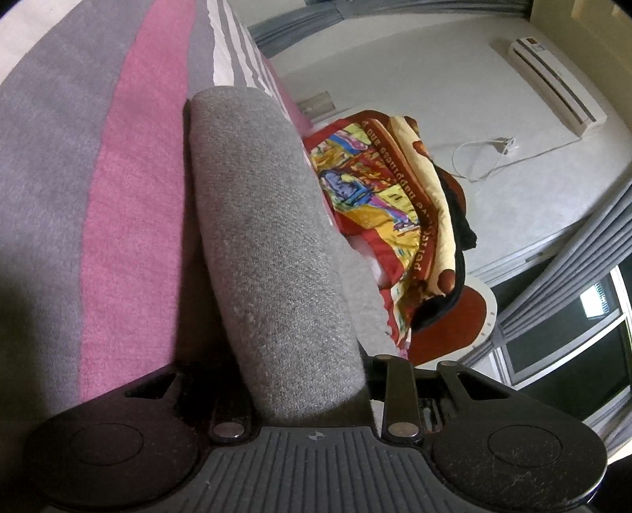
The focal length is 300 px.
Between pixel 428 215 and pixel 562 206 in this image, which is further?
pixel 562 206

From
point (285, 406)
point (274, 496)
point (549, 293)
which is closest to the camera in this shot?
point (274, 496)

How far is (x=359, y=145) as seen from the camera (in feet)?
3.069

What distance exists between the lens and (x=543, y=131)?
1.285 meters

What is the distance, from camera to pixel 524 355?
41.01 inches

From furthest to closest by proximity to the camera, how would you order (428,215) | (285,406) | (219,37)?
(428,215) > (219,37) > (285,406)

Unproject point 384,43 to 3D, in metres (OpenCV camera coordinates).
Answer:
(0.486, -1.564, 1.737)

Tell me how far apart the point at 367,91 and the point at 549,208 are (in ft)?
4.142

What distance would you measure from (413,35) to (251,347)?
245.1 centimetres

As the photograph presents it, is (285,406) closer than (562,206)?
Yes

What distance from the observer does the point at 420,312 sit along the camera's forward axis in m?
0.878

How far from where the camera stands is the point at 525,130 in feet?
4.333

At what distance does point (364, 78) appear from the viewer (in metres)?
1.683

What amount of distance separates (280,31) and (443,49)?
44.18 inches

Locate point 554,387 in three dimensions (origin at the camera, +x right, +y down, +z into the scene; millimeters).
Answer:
(1109, 584, 956)

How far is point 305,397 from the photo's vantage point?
7.6 centimetres

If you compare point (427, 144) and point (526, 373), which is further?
point (427, 144)

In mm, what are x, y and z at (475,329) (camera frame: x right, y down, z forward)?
(710, 313, 1165)

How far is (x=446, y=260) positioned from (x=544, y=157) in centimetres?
117.6

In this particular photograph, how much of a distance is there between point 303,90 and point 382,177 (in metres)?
1.274

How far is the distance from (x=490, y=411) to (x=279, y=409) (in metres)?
0.058

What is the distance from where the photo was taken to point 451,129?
145.0 centimetres

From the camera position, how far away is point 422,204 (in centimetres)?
85.3
